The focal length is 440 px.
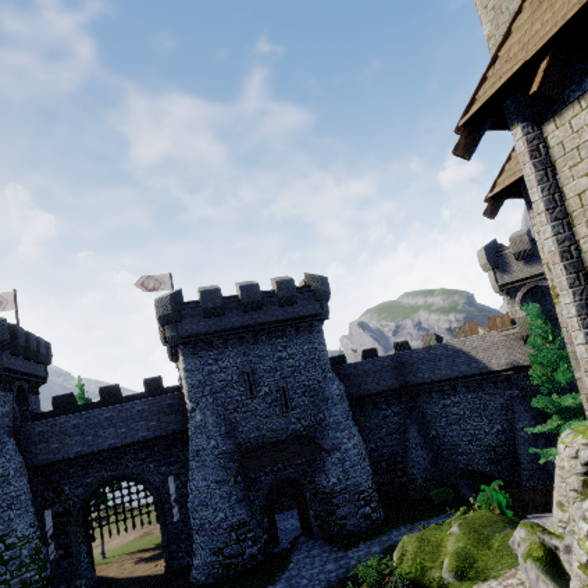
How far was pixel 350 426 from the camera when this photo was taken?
3048 centimetres

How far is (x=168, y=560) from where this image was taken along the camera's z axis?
29.1m

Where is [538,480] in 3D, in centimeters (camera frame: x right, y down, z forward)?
(1491, 1136, 2544)

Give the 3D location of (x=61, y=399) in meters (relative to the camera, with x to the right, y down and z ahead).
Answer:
(-16.32, 7.60, 33.51)

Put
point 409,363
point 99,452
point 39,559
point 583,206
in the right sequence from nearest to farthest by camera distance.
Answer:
point 583,206 → point 39,559 → point 99,452 → point 409,363

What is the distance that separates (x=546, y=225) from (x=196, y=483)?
26.5 metres

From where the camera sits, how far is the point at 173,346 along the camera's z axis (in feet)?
99.1

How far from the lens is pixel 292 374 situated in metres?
30.8

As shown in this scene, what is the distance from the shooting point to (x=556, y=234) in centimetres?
574

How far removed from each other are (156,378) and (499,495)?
25614 millimetres

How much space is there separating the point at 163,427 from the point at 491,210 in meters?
26.7

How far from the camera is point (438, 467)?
31.8 m

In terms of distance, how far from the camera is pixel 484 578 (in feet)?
45.8

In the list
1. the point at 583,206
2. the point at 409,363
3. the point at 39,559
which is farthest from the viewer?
the point at 409,363

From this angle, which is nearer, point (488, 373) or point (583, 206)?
point (583, 206)

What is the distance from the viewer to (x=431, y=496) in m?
29.5

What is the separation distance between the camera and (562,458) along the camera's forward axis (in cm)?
896

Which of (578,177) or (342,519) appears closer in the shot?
(578,177)

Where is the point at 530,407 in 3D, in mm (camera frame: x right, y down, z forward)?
(15221, 7357, 27011)

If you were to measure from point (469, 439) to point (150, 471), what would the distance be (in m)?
21.8

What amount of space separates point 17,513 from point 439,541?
22233mm

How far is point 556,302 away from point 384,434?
84.7 feet

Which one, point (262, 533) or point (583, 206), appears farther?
point (262, 533)
